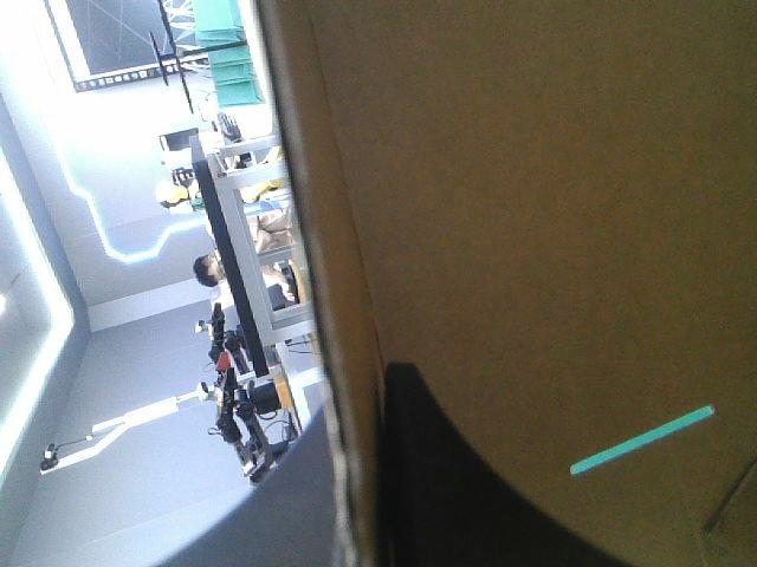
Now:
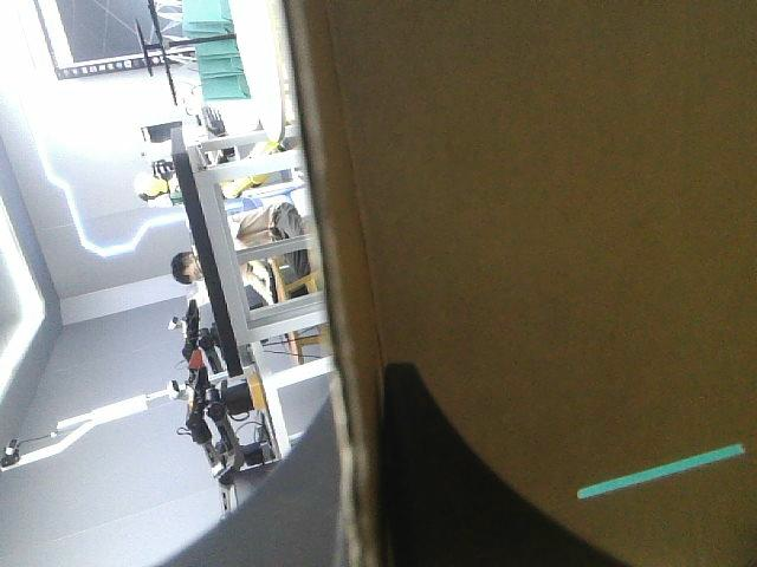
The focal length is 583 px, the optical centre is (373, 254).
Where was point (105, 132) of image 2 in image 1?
[125, 142]
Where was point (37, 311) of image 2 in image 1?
[66, 319]
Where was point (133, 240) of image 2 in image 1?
[156, 246]
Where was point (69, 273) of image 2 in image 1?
[95, 281]
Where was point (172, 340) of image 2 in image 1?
[199, 343]
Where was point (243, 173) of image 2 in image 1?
[260, 177]
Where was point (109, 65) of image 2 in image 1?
[125, 76]
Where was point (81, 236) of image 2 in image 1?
[105, 245]
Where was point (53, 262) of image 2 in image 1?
[80, 271]
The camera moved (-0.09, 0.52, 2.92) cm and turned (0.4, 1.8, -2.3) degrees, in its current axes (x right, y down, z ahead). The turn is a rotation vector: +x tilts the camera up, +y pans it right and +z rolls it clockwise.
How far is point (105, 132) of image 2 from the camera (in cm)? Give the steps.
Same point in image 1: (125, 142)
Lens distortion: small
Without the rotation = (125, 142) rotated by (-0.4, -1.8, 2.3) degrees = (108, 134)
Parallax in x = 108 − 105 = 3 px, too small to triangulate
Depth ≈ 461.1 cm
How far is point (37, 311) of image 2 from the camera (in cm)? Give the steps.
Same point in image 1: (66, 319)
Lens distortion: small
Without the rotation = (66, 319) rotated by (-0.4, -1.8, 2.3) degrees = (39, 311)
Parallax in x = 39 − 37 = 2 px, too small to triangulate
Depth ≈ 471.2 cm
